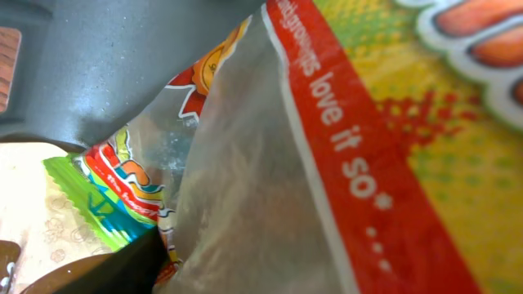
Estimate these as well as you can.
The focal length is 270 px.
fingertips → the crinkled packet seen at column 118, row 180 (cm): 5.4
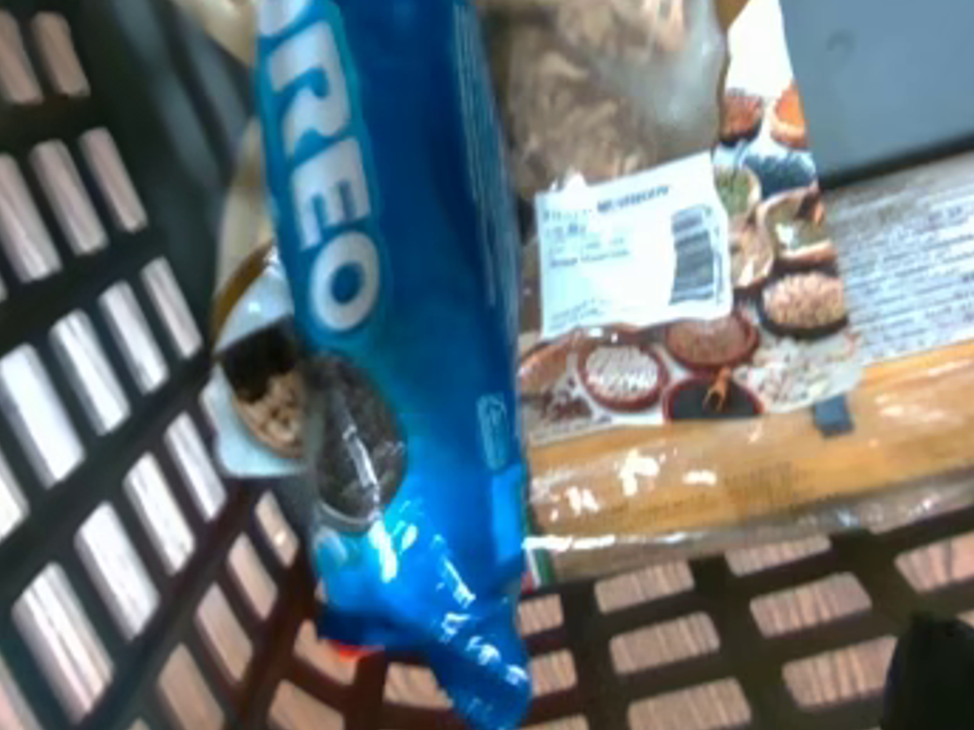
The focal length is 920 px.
fingertips → the snack packet seen at column 389, row 190 (cm): 9.8
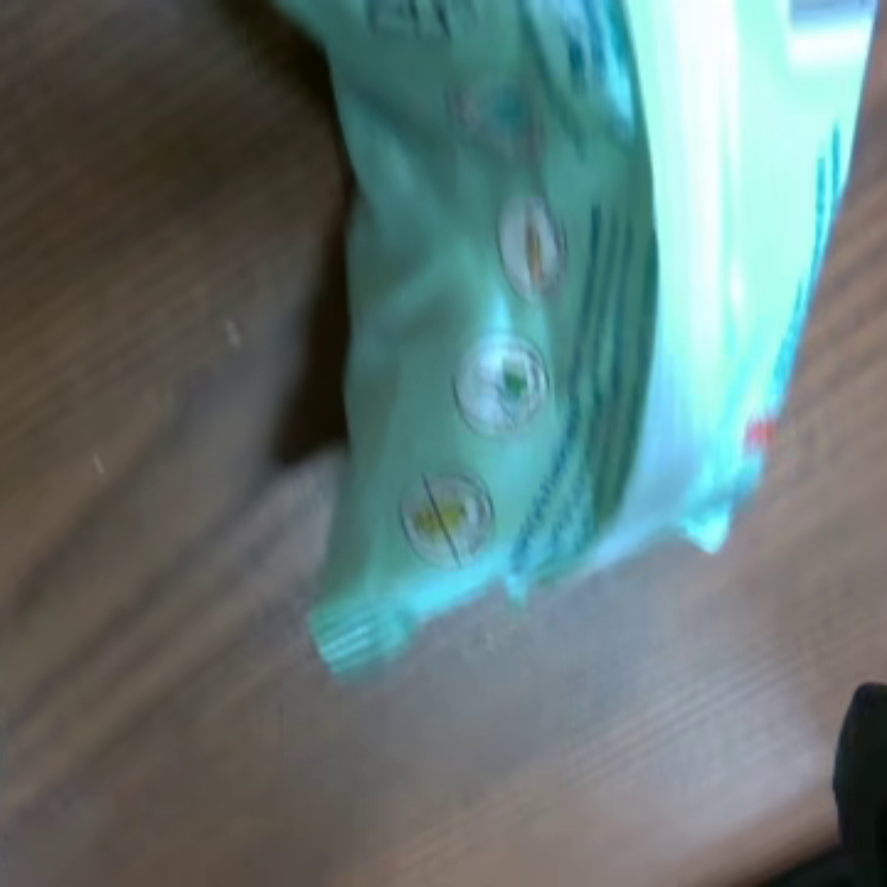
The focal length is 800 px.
fingertips → the packet (cm): 6.9
